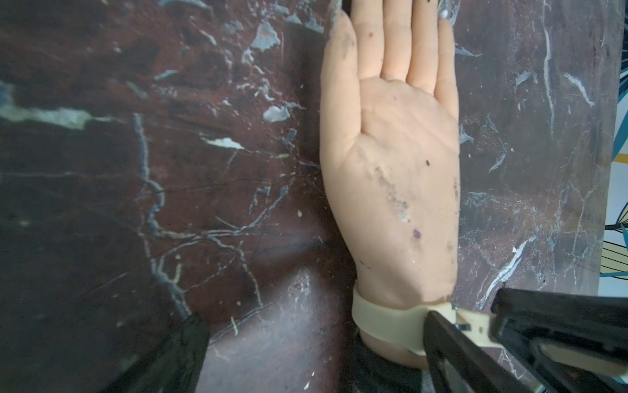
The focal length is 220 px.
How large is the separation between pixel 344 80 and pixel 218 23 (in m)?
0.058

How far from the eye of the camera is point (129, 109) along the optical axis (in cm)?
8.1

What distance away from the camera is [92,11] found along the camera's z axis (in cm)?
7.4

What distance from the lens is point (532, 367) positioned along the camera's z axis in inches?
3.85

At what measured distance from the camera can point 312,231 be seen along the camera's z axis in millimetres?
120

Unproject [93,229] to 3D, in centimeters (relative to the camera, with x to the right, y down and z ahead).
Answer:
(-7.9, 1.1, 7.9)

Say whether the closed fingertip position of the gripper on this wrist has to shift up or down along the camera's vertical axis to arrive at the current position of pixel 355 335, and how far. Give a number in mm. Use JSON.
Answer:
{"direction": "down", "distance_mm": 33}

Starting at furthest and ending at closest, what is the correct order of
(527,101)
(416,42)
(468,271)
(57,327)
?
(527,101) > (468,271) > (416,42) > (57,327)

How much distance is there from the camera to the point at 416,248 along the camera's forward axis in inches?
3.67

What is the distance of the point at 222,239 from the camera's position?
0.326 ft

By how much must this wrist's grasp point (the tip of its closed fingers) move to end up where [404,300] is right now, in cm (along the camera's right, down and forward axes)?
(4.1, -0.7, 0.2)

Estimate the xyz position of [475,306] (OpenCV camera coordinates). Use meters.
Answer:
(0.154, 0.098, 0.208)

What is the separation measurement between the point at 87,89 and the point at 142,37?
0.026m

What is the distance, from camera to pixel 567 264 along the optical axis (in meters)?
0.323

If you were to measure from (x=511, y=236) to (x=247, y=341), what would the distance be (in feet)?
0.898

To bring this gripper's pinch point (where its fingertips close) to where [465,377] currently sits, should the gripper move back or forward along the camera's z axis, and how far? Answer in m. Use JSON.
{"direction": "back", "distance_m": 0.026}

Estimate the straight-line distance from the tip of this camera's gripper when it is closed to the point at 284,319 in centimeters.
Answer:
2.8

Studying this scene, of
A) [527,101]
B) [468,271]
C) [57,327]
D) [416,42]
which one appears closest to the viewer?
[57,327]

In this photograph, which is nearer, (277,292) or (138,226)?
(138,226)

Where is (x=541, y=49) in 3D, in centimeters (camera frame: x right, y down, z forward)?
(24.1, -14.4, 23.0)

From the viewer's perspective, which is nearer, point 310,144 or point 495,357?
point 310,144

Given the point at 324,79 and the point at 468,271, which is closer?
the point at 324,79

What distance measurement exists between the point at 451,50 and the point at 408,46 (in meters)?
0.032

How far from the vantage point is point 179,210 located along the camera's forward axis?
3.57 inches

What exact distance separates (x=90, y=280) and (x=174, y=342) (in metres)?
0.038

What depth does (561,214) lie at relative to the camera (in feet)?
0.969

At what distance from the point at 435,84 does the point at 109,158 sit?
151 mm
